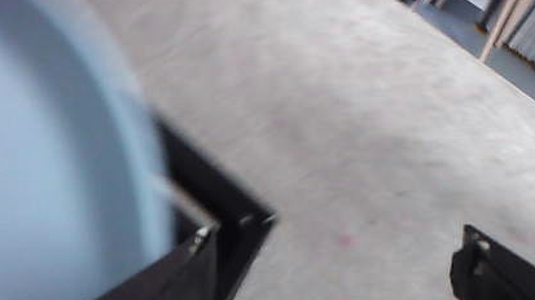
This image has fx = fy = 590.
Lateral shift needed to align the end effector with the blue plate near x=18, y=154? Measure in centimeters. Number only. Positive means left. 12.0
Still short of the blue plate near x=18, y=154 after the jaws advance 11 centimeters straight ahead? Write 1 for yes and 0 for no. 0
